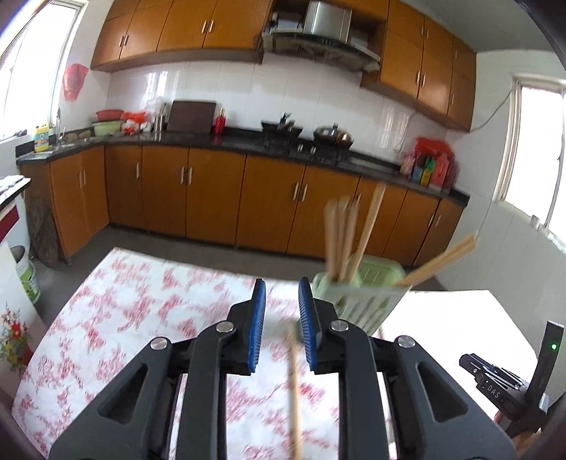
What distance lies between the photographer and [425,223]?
1.535m

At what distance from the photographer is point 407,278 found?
250 millimetres

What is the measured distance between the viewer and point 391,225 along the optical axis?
1533 millimetres

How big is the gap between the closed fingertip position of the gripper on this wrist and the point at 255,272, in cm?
133.3

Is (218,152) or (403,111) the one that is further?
(403,111)

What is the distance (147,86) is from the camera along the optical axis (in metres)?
1.433

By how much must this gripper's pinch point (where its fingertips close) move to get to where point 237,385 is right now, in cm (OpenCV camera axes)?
(-6.0, 17.1, 10.0)

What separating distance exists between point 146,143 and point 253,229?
0.974m

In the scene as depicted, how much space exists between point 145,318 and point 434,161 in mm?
2232

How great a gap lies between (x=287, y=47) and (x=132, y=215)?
176.8 centimetres

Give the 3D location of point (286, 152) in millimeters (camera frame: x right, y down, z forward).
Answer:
(22, -497, 1339)

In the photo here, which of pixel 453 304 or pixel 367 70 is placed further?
pixel 367 70

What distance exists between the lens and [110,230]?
1401 mm

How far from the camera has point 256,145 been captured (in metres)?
1.382

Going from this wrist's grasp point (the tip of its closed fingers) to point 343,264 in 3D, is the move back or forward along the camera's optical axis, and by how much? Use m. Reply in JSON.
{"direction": "forward", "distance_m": 0.093}

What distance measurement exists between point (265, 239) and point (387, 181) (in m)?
0.958

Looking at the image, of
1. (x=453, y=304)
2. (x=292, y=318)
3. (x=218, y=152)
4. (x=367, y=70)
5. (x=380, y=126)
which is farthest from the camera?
(x=380, y=126)

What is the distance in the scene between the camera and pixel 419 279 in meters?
0.242

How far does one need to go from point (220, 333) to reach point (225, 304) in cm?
30.5

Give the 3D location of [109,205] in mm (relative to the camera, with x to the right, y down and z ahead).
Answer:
(-1406, -201, 1361)

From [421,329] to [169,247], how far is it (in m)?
1.571

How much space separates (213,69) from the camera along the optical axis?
1440 millimetres

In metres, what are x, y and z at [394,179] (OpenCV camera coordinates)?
(0.849, -0.387, 1.476)

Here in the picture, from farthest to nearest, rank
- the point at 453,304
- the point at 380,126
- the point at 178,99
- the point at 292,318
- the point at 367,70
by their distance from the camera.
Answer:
1. the point at 380,126
2. the point at 178,99
3. the point at 367,70
4. the point at 453,304
5. the point at 292,318

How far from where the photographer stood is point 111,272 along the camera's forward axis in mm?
334

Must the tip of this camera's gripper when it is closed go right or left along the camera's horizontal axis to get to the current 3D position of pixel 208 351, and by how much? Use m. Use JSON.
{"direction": "left", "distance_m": 0.026}

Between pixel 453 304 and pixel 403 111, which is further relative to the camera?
pixel 403 111
